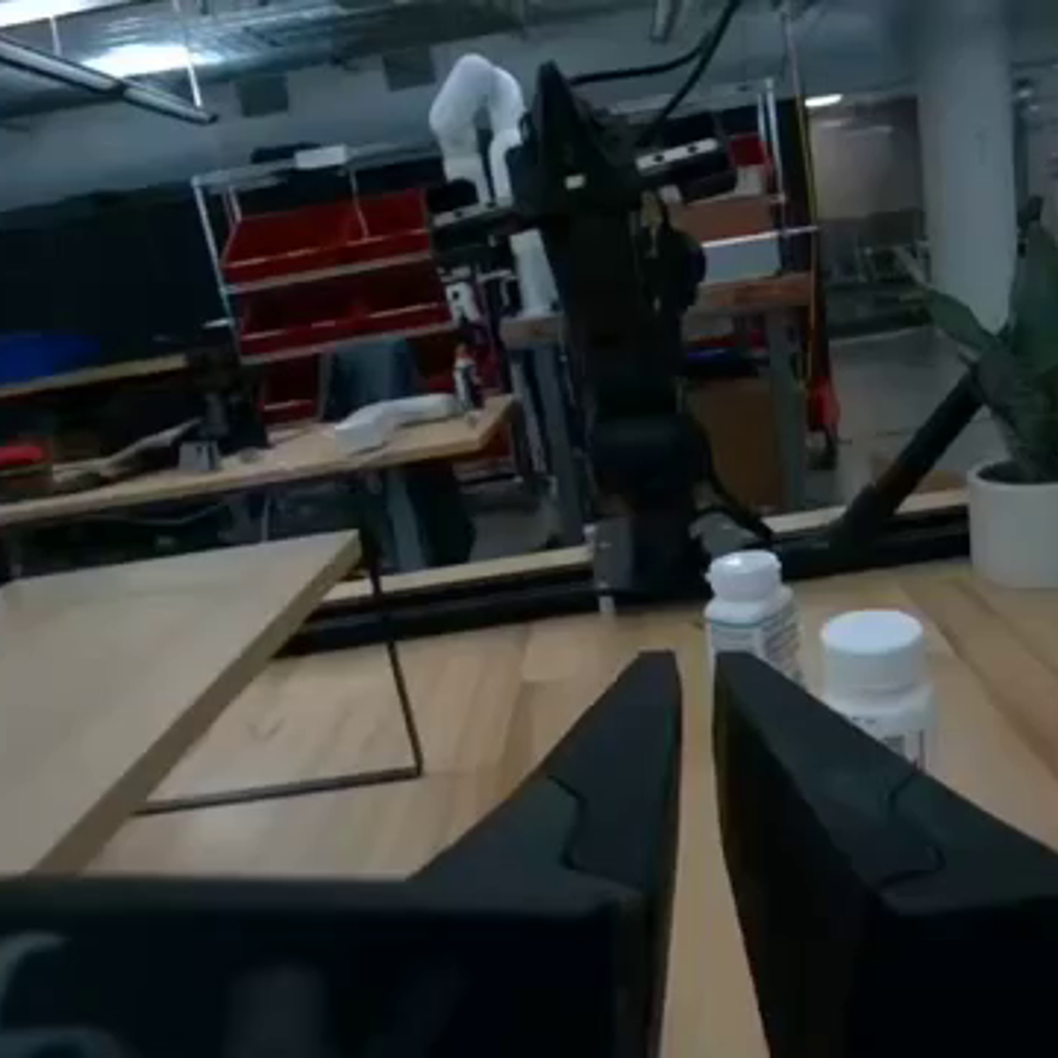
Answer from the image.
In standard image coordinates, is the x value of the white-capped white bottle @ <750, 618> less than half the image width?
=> no
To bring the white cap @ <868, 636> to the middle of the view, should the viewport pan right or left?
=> right
